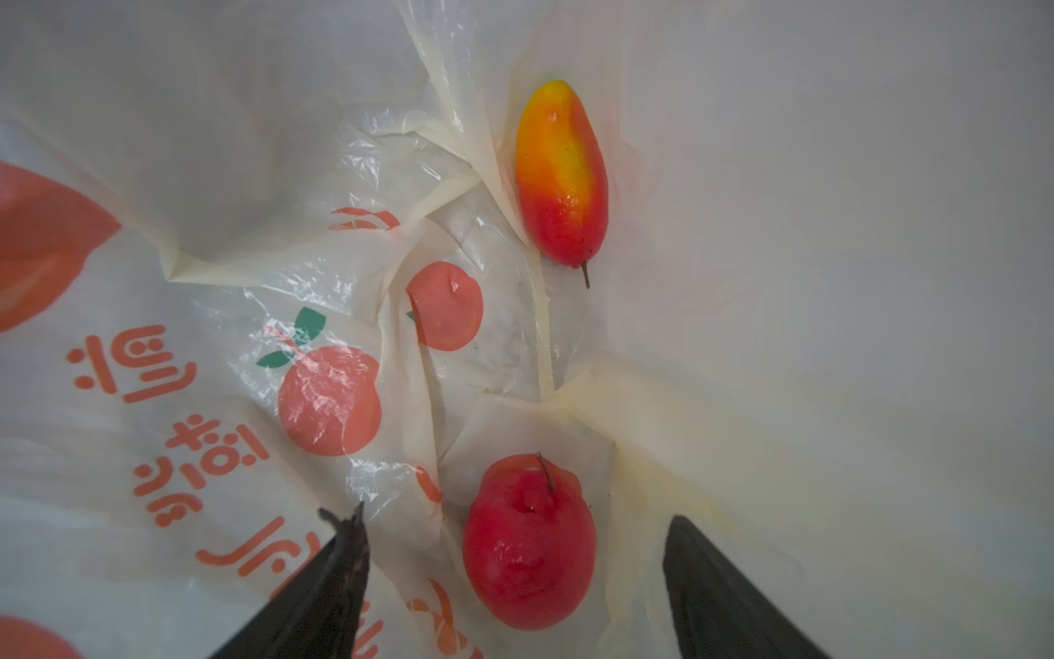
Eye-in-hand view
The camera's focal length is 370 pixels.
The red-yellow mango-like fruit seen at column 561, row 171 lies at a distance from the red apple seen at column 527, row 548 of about seventeen centimetres.
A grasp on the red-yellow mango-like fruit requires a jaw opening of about five centimetres.
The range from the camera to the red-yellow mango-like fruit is nineteen centimetres.
